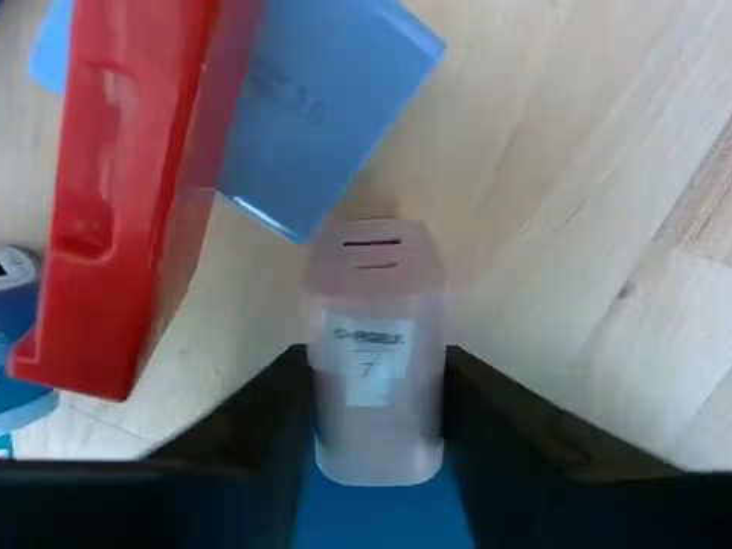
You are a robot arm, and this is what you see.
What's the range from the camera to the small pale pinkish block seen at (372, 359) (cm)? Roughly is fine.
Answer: about 9 centimetres
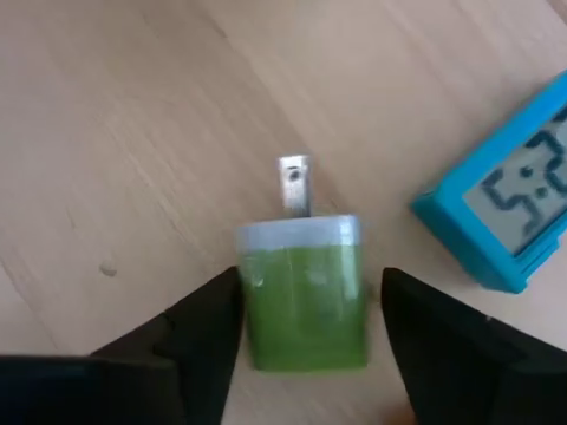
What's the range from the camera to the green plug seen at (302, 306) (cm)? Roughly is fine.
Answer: about 9 centimetres
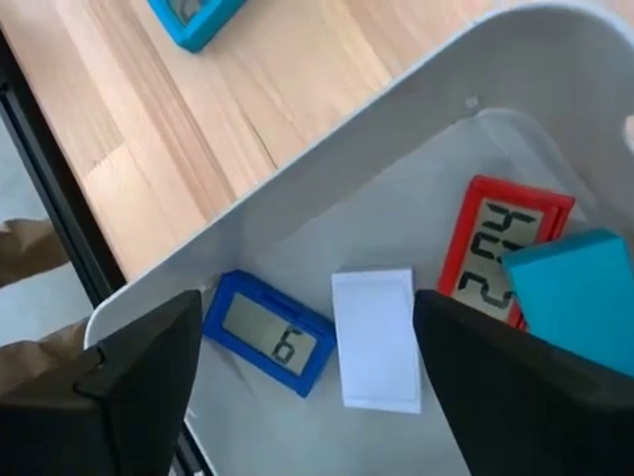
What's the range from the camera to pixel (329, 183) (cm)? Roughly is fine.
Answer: about 18 centimetres
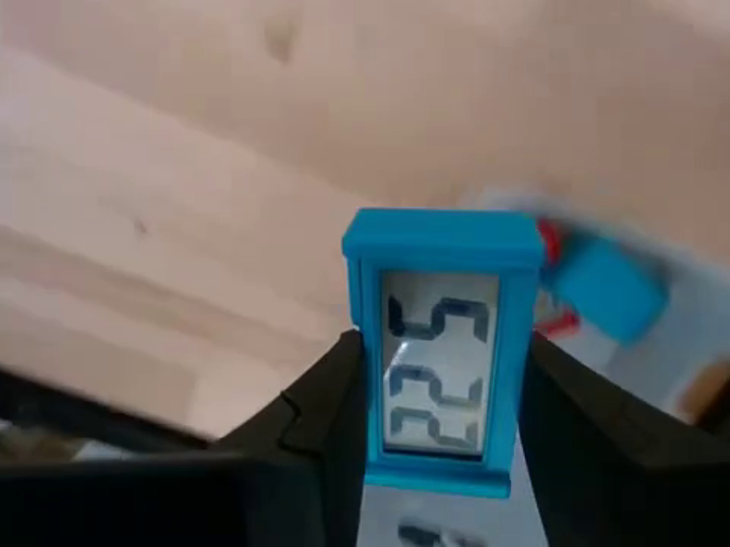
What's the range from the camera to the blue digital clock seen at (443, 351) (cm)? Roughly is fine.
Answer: about 10 centimetres
